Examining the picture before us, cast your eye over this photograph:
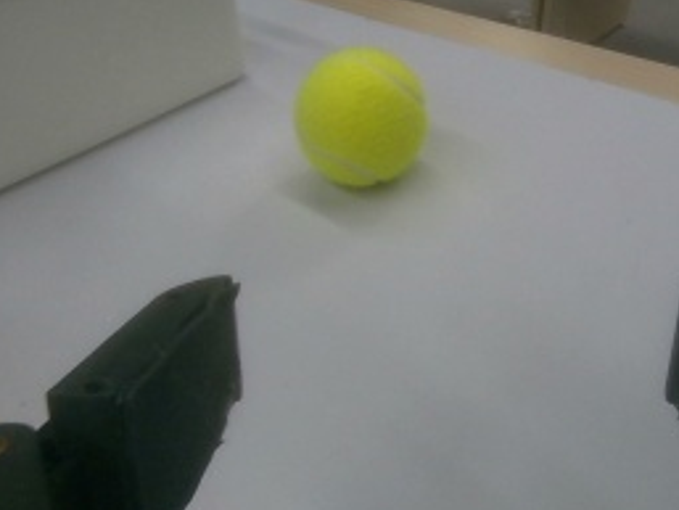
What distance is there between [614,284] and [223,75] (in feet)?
0.947

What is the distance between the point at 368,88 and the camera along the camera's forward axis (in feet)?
0.867

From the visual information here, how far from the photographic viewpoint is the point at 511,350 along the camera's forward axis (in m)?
0.217

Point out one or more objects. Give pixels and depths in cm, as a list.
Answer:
- ball (360, 114): 26.5 cm

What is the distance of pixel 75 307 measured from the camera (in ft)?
0.869

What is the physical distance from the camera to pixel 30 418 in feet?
0.732

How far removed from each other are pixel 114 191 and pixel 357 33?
238 millimetres

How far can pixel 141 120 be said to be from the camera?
0.374 m

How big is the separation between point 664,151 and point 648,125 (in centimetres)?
2.8

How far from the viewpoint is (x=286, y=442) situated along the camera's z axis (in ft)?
0.663

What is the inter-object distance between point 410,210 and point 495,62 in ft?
0.579

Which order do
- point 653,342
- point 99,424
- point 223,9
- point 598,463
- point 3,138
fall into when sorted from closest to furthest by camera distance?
point 99,424, point 598,463, point 653,342, point 3,138, point 223,9

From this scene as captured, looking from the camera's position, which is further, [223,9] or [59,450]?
[223,9]

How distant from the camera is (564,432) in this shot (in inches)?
7.45

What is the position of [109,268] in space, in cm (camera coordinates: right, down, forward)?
(-10.6, 0.6, 28.2)

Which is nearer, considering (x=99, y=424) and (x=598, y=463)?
(x=99, y=424)

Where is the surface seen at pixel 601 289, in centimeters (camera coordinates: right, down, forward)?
(11.1, 1.5, 23.4)

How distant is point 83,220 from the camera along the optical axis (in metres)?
0.312
